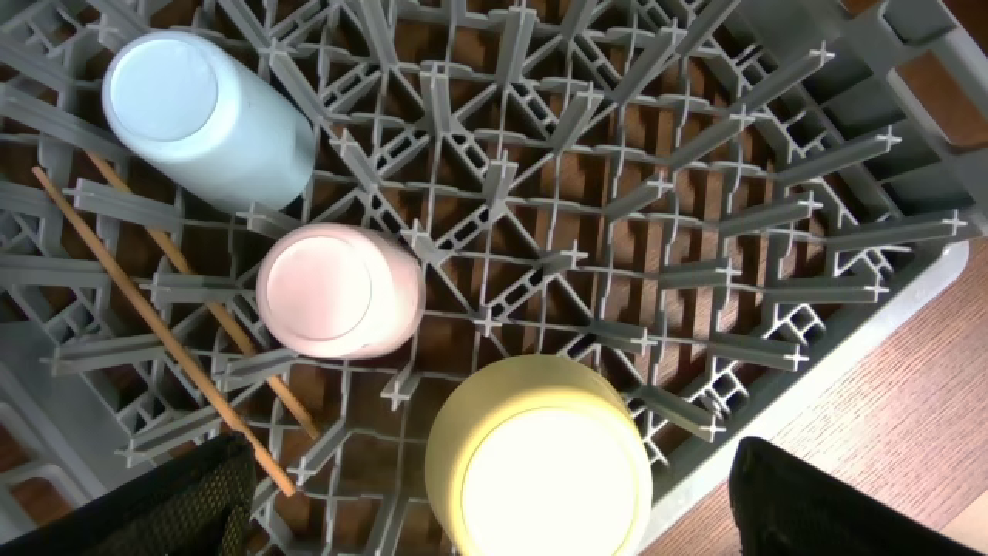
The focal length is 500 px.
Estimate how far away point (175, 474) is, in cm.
7.4
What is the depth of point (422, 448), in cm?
30.5
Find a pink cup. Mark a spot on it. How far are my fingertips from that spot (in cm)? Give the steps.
Where the fingertips would meet: at (488, 460), depth ≈ 9.5 cm
Pink cup: at (341, 286), depth ≈ 21.0 cm
Ahead = object depth - fingertip depth = 21.0 - 9.5 = 11.5 cm
Right of the fingertips ≈ -6.2 cm
Down from the fingertips ≈ -3.1 cm
Straight-line distance = √(ahead² + right² + down²) = √(11.5² + (-6.2)² + (-3.1)²) = 13.4 cm
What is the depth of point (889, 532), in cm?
6.0
